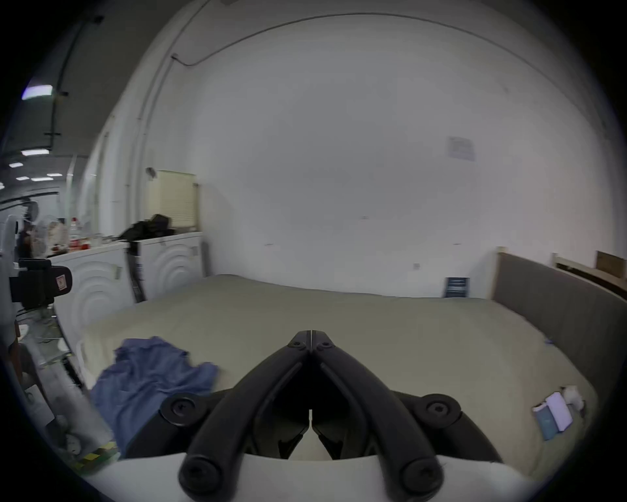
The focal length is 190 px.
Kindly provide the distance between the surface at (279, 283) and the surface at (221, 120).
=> about 1477mm
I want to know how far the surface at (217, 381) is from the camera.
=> about 378mm
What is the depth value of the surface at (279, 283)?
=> about 1303mm
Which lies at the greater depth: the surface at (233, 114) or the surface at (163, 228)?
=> the surface at (233, 114)
